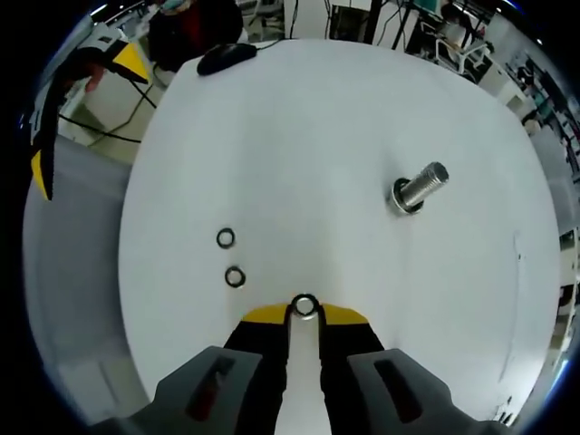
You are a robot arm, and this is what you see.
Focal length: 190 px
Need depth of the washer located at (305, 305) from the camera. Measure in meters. It's about 0.125 meters away.
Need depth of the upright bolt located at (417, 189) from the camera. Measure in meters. It's about 0.129 meters away.
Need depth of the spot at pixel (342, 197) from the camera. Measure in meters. It's about 0.172 meters away.
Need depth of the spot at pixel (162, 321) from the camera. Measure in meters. It's about 0.141 meters away.
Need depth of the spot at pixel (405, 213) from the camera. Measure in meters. It's about 0.153 meters away.
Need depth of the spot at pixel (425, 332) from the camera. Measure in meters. It's about 0.137 meters away.
